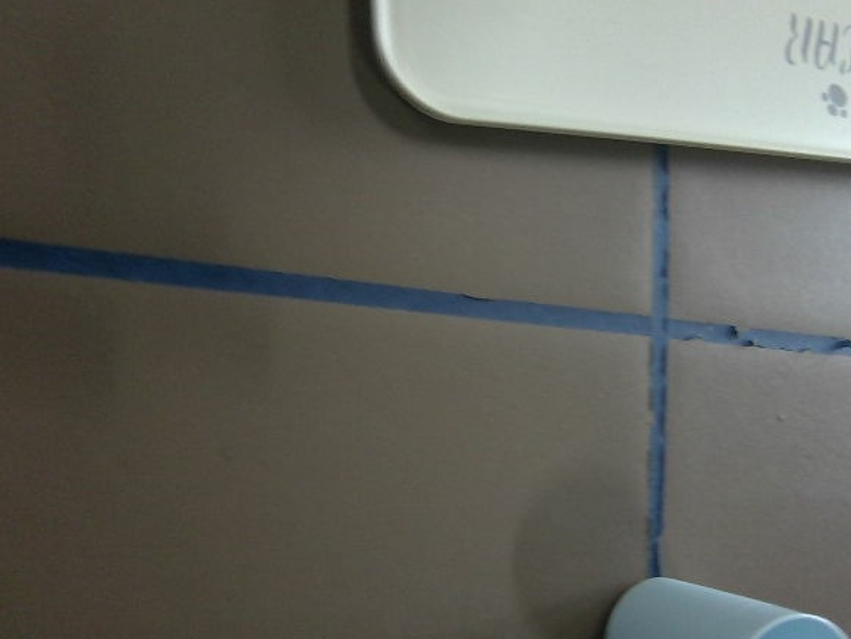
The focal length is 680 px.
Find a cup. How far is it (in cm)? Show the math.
Position in the image: (669, 623)
Opposite edges: (608, 622), (829, 622)
Size in pixels = 829 − 608 = 221 px
Actual size ≈ 9.4 cm
Depth = focal length × actual size / size in pixels = 680 × 9.4 / 221 = 28.9 cm
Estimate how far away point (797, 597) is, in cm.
36.3
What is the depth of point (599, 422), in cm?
32.2
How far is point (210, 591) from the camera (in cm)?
25.6
